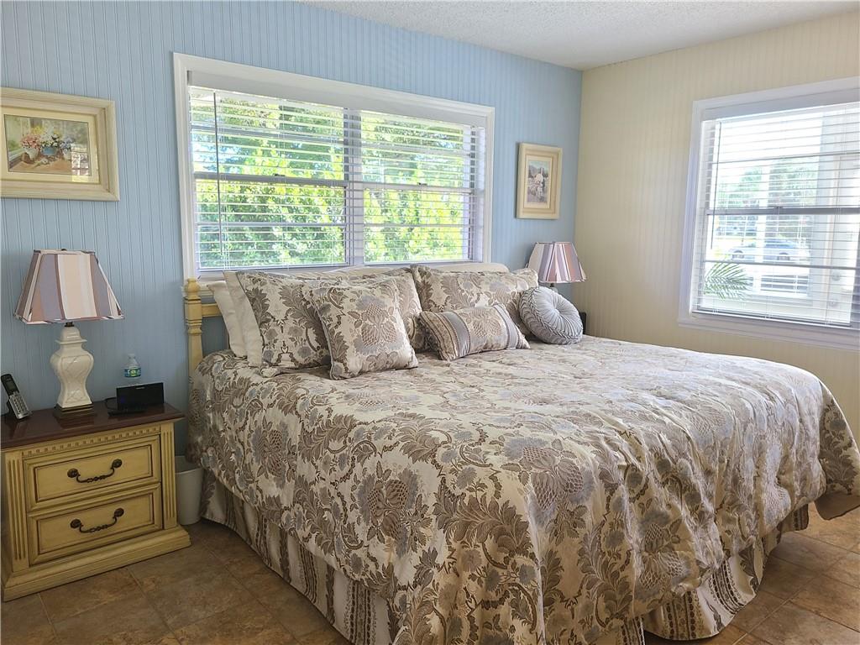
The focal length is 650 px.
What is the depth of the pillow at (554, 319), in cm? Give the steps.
Endpoints: (519, 316), (580, 316)
Actual size ≈ 31.6 cm
Size in the image = 580 − 519 = 61 px
Distance from the camera = focal length × actual size / size in the image = 650 × 31.6 / 61 = 336.7 cm
